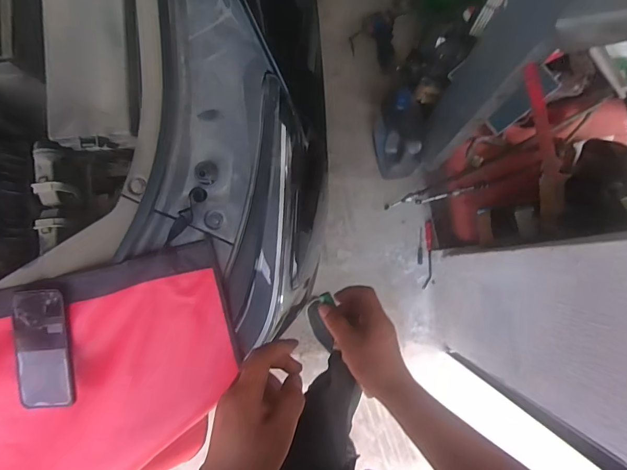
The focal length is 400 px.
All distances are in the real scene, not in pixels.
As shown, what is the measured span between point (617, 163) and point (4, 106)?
1.27 m

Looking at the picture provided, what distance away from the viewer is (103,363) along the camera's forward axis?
0.58m

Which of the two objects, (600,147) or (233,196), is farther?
(600,147)

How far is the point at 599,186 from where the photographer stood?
1.00m

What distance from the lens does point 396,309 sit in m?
1.33

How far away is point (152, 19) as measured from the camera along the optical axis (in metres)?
0.54

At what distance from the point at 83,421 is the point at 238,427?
1.221 feet

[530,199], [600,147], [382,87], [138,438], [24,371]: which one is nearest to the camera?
[24,371]

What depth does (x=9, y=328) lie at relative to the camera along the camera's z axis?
56.4 centimetres

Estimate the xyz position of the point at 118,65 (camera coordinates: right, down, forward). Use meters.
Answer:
(-0.280, -0.243, 0.560)

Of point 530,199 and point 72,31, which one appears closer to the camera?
point 72,31

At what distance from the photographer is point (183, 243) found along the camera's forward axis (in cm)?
56.6

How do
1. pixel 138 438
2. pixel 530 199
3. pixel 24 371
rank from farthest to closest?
1. pixel 530 199
2. pixel 138 438
3. pixel 24 371

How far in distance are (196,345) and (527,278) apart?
1.957 feet

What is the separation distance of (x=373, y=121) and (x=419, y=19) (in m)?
0.37

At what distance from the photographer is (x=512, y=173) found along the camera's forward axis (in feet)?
3.71

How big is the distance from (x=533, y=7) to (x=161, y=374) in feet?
2.53

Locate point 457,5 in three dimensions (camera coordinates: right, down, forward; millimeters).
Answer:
(419, -668, 1166)

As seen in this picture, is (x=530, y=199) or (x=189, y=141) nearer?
(x=189, y=141)

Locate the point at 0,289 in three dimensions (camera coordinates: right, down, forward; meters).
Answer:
(-0.461, 0.081, 0.569)

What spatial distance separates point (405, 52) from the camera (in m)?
1.34

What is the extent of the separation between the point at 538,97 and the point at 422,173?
572mm

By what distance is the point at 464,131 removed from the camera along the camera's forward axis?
0.93 meters
